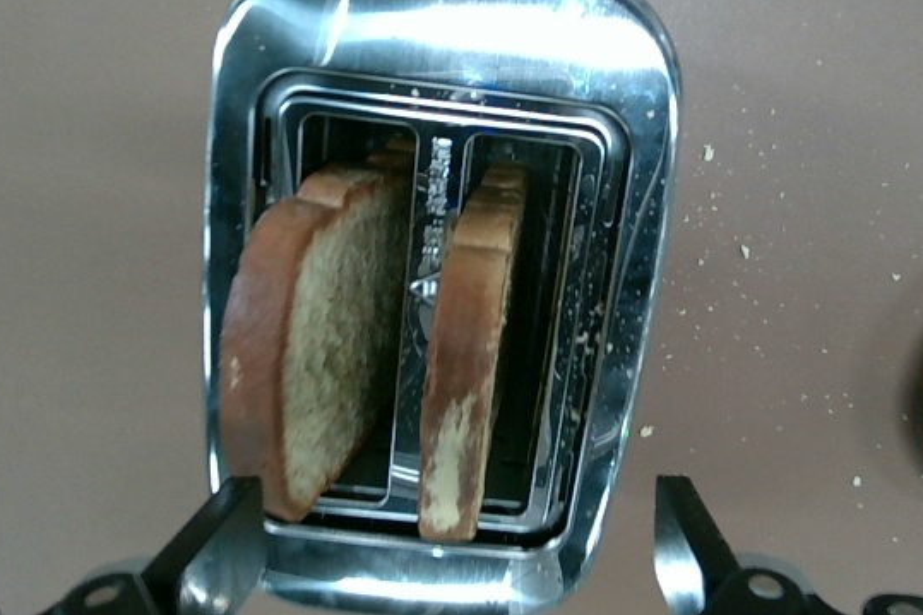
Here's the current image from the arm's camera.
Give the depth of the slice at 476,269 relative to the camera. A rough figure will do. 0.19 m.
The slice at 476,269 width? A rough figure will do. 0.02 m.
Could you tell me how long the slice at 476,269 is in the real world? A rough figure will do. 0.12 m.
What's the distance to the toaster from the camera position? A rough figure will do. 0.20 m.
